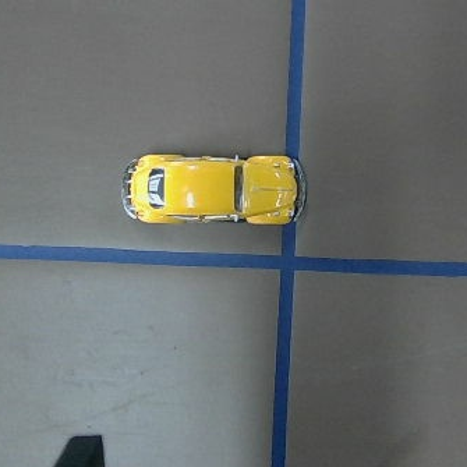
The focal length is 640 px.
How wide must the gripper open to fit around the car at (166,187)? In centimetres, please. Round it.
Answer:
around 4 centimetres
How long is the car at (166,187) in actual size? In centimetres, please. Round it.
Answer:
around 13 centimetres
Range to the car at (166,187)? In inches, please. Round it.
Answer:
around 17 inches
